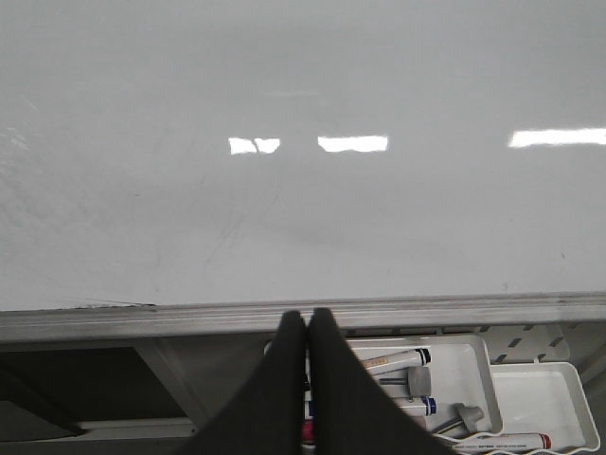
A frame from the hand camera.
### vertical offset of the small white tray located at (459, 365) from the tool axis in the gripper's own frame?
down by 0.201 m

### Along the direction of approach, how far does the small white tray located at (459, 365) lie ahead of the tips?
approx. 0.246 m

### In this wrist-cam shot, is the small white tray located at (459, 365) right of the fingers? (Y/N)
Y

